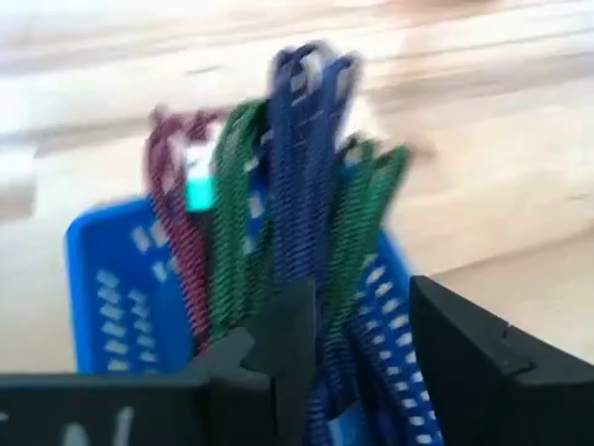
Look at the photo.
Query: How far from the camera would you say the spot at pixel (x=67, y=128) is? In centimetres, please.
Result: 24.9 centimetres, roughly.
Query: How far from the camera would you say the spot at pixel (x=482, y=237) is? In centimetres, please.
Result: 22.1 centimetres, roughly.
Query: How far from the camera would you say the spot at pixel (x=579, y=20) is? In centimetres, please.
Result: 31.9 centimetres, roughly.
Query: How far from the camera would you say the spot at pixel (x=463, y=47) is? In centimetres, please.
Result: 29.6 centimetres, roughly.
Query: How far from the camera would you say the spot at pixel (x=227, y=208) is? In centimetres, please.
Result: 13.2 centimetres, roughly.
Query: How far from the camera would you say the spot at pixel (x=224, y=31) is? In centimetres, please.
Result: 29.4 centimetres, roughly.
